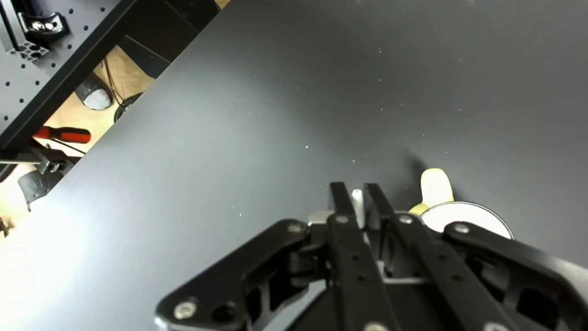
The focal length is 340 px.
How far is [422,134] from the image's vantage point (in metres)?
0.395

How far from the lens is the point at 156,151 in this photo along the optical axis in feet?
1.480

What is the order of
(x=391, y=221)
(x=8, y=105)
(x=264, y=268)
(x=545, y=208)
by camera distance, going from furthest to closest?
(x=8, y=105) > (x=545, y=208) > (x=391, y=221) > (x=264, y=268)

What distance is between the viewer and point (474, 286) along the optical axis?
0.277 feet

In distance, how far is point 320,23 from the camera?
1.372 feet

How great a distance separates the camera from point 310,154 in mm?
417

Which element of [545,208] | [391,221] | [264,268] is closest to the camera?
[264,268]

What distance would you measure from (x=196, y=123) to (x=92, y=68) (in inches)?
5.87

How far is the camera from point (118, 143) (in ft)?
1.512

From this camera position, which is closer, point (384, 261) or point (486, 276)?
point (486, 276)

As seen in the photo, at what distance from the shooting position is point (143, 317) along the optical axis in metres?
0.449

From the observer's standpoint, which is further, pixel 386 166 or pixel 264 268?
pixel 386 166

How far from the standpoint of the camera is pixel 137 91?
1334mm

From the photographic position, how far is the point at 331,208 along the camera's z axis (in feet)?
0.498

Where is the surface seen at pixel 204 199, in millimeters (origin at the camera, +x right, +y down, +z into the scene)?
(-119, 42, 439)

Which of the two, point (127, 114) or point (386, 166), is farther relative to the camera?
point (127, 114)

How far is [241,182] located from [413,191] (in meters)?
0.210

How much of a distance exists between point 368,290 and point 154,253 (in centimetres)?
42.9

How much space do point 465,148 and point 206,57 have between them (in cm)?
33.9

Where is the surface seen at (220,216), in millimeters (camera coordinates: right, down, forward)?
(-97, 63, 435)

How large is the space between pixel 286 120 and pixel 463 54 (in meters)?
0.219

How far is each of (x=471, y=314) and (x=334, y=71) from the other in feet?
1.220

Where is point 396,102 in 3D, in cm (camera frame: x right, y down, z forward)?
(12.0, -7.7, 40.1)
